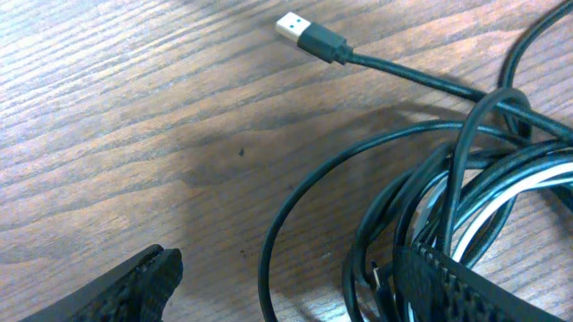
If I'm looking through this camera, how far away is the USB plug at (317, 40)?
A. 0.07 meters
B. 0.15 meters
B
